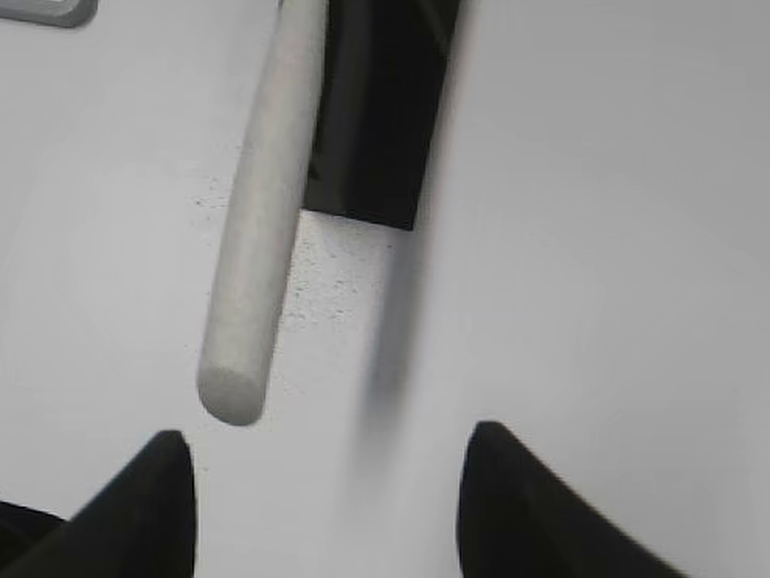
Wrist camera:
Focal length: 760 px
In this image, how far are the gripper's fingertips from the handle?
Roughly 3.9 in.
